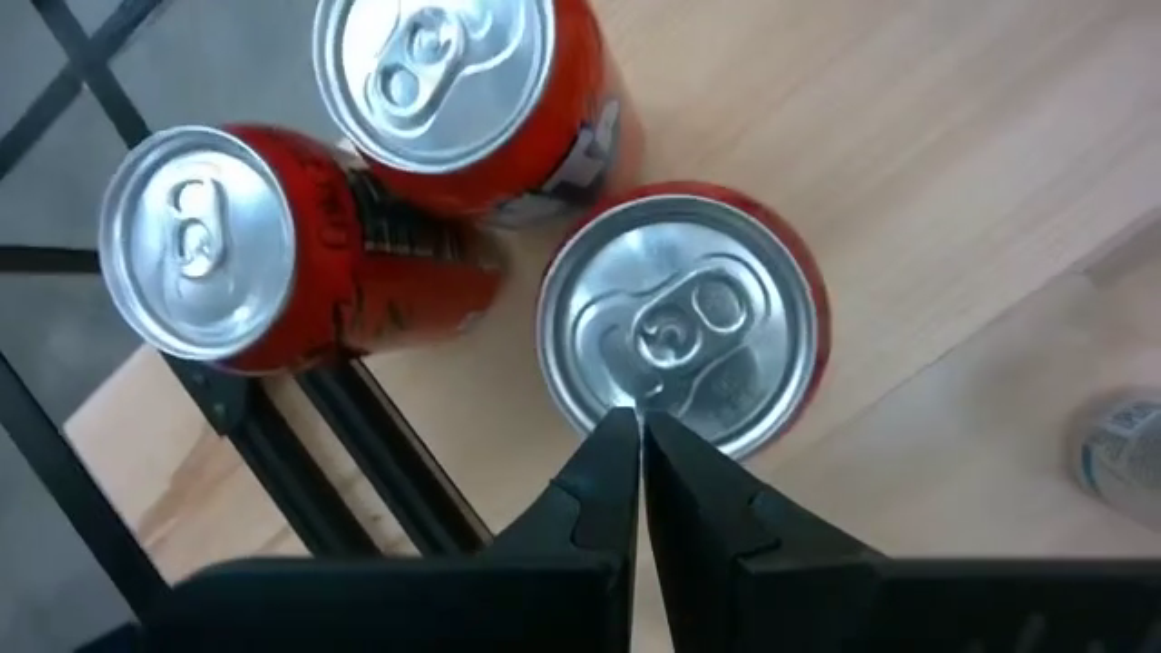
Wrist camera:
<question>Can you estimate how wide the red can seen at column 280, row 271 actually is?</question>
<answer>5.6 cm</answer>
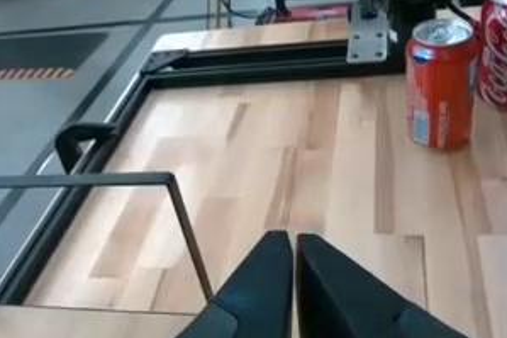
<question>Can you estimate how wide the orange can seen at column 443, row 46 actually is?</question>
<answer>6.1 cm</answer>
